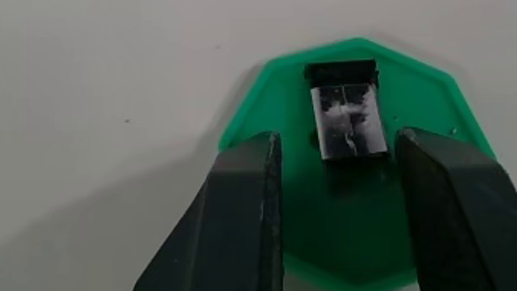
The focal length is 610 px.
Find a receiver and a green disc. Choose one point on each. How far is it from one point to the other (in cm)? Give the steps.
Receiver: pixel (347, 114), depth ≈ 10.7 cm
Green disc: pixel (354, 242), depth ≈ 9.9 cm
Gap in the image plane ≈ 2.1 cm
Depth gap = 10.7 − 9.9 = 0.8 cm
Total distance = √(gap in the image plane² + depth gap²) = √(2.1² + 0.8²) = 2.2 cm
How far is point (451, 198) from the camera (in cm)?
7.3
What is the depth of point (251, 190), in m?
0.073
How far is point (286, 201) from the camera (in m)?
0.101
